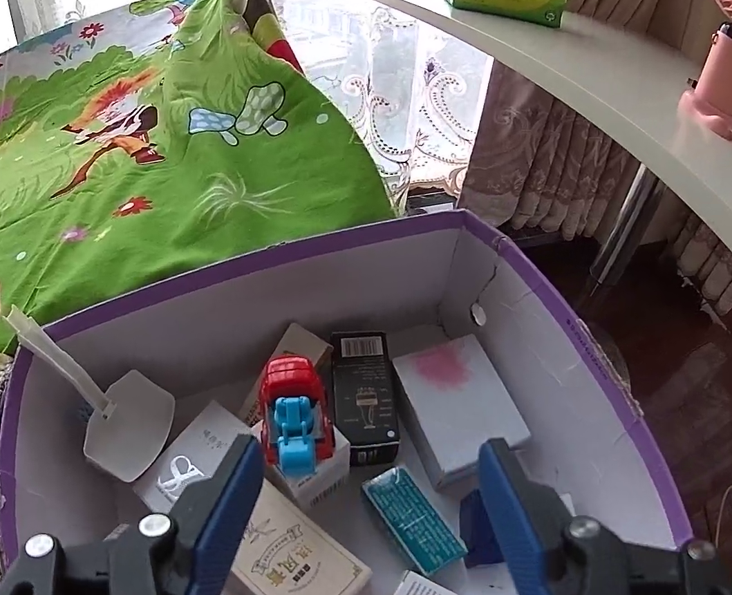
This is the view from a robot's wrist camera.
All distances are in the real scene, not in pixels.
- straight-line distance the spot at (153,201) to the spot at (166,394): 5.8 in
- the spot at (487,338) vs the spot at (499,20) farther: the spot at (499,20)
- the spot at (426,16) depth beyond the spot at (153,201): 4.0 in
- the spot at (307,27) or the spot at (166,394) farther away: the spot at (307,27)
